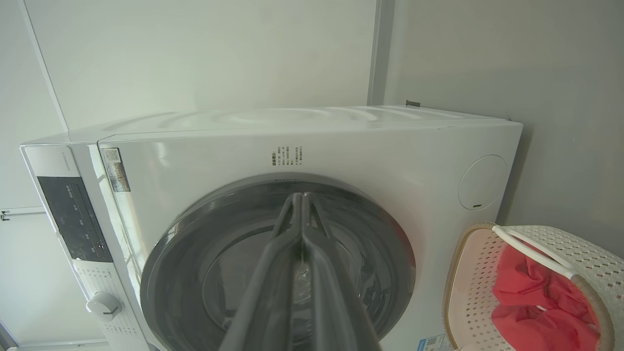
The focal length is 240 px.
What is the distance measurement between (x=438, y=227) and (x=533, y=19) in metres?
0.411

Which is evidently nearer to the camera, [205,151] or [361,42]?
[205,151]

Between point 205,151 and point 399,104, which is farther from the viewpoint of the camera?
point 399,104

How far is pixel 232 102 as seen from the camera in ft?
3.085

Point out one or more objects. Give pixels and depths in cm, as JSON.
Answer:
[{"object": "basket", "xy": [560, 248], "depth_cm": 30.7}, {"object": "dark control panel", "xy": [73, 219], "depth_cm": 42.3}]

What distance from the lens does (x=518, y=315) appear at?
38.5 centimetres

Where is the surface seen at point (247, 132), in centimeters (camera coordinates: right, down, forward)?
(-9.7, -9.3, 36.4)

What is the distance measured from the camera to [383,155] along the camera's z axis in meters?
0.397

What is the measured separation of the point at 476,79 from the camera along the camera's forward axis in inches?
21.77

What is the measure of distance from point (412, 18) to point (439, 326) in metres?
0.929

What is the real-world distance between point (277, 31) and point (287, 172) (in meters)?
0.736

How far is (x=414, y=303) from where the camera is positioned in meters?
0.526

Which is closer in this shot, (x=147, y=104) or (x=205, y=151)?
(x=205, y=151)

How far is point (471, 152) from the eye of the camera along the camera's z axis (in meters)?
0.420

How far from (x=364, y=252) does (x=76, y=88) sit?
3.756 feet

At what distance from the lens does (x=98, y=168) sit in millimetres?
358

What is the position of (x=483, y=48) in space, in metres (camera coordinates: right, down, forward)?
(0.383, -0.325, 0.526)

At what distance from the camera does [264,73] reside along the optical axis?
91.3cm
